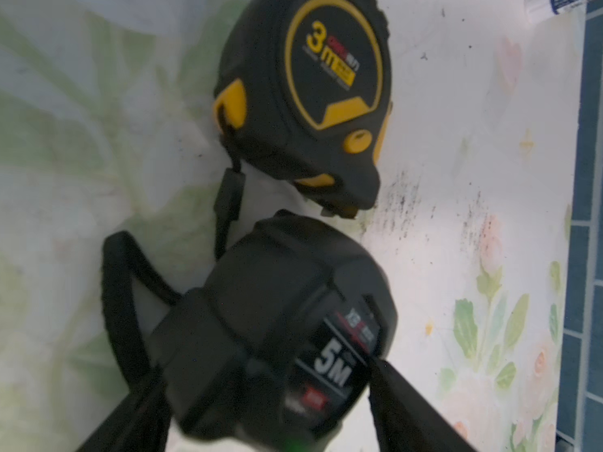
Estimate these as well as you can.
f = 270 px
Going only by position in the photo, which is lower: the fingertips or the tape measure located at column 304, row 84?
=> the fingertips
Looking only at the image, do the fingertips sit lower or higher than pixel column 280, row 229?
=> lower
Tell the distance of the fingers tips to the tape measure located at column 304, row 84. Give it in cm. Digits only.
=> 8.9
